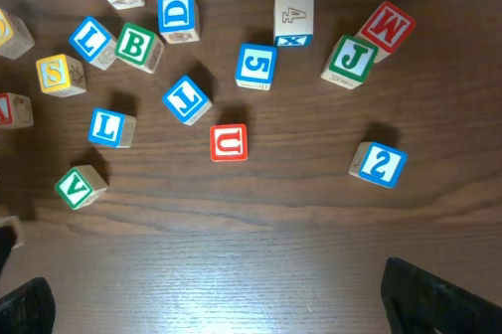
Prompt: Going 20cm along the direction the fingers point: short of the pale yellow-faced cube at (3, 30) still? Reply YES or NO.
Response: YES

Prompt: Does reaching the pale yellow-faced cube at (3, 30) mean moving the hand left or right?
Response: left

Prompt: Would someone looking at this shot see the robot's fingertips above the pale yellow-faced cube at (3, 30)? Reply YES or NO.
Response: NO

